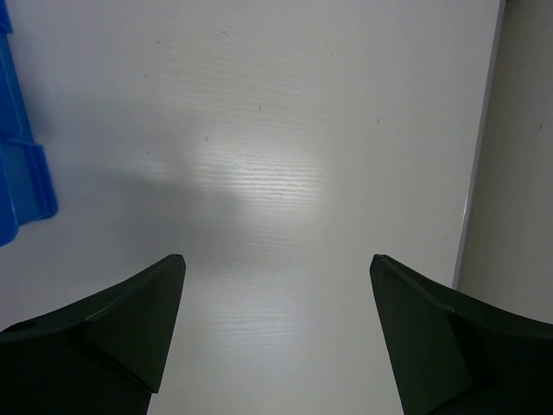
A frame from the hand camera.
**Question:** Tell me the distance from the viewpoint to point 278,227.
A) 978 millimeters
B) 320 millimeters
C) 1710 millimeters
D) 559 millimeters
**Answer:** B

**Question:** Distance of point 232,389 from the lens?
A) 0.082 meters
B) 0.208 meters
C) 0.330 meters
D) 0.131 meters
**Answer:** C

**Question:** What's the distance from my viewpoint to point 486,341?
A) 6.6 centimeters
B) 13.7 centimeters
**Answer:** A

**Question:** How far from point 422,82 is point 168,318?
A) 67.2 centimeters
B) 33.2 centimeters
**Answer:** B

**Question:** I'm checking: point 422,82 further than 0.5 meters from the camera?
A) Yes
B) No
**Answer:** B

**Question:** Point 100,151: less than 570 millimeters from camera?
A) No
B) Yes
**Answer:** B

